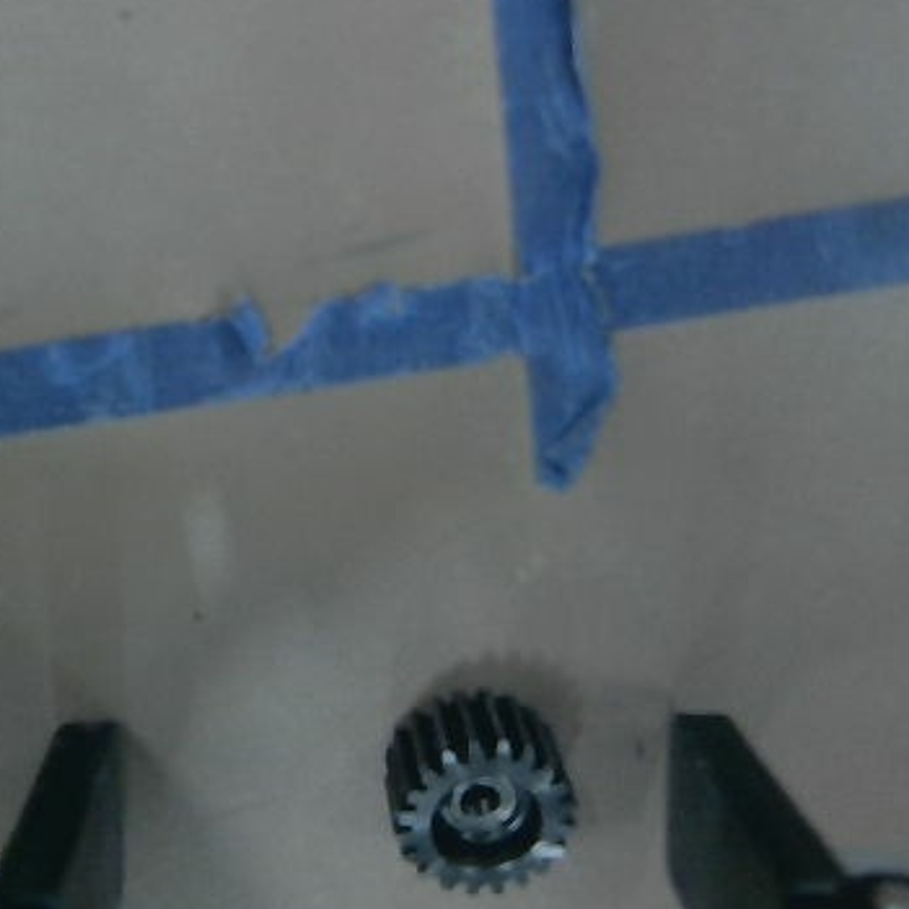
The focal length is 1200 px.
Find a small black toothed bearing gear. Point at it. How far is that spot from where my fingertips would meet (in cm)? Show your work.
Where the fingertips would meet: at (392, 768), depth: about 16.0 cm
Small black toothed bearing gear: at (480, 788), depth: about 14.6 cm
Forward = object depth - fingertip depth = 14.6 - 16.0 = -1.4 cm
Right of the fingertips: about 1.0 cm
Down from the fingertips: about -0.3 cm
Total distance = sqrt(forward^2 + right^2 + down^2) = sqrt((-1.4)^2 + 1.0^2 + (-0.3)^2) = 1.7 cm
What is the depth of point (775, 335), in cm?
13.7
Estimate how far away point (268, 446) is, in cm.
13.7
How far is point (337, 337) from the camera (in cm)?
13.4
